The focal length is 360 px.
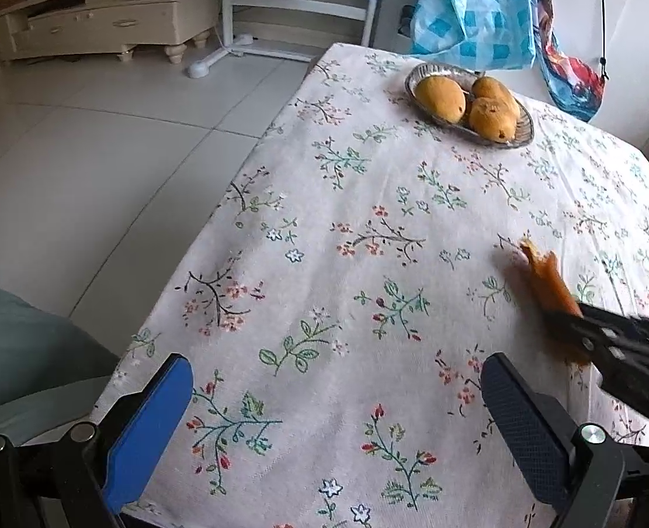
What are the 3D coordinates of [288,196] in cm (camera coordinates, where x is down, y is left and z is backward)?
(-4.3, 2.3, -22.7)

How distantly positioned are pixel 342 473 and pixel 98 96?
56.71 inches

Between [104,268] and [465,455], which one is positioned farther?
[104,268]

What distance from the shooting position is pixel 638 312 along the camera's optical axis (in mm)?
207

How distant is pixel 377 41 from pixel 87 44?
4.238ft

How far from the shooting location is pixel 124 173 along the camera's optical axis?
82.7cm

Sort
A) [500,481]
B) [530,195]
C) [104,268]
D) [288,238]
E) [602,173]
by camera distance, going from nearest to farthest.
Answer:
[500,481] → [288,238] → [530,195] → [602,173] → [104,268]

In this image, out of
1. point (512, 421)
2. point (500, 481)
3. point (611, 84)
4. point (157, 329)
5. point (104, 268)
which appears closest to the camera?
point (512, 421)

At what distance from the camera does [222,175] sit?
848 millimetres

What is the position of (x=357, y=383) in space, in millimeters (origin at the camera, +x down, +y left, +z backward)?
(56, -15, -162)

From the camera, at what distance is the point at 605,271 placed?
8.97 inches

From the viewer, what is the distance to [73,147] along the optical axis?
88.2cm

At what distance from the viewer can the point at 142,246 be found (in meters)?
0.700

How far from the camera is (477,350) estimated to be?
0.590 ft

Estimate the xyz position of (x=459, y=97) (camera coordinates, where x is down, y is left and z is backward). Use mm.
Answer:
(-156, -126, -297)

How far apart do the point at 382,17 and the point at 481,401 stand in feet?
4.092

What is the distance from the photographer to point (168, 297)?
19.0 cm

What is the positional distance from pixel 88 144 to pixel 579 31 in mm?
1615

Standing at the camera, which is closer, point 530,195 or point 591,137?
point 530,195

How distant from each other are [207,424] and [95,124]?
119.6 centimetres

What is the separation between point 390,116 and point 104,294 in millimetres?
625

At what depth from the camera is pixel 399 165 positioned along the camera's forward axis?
264mm
